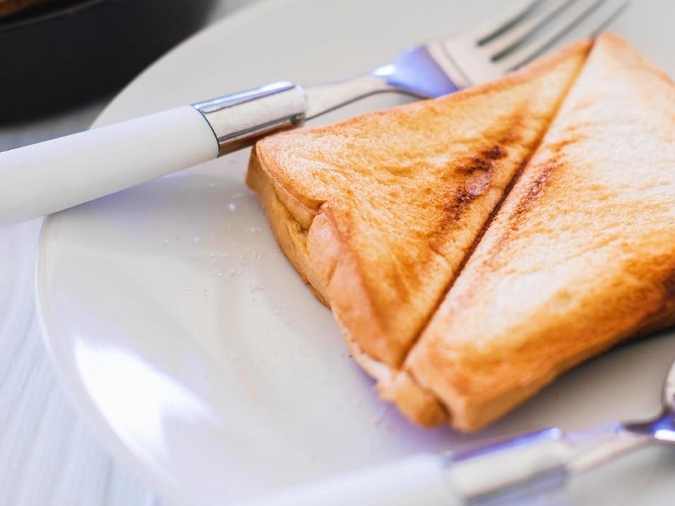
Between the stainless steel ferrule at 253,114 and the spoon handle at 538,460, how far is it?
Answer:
107 mm.
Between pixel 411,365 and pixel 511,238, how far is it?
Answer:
37 mm.
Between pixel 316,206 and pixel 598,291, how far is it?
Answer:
60 mm.
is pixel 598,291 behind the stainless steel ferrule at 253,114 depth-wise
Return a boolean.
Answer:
False
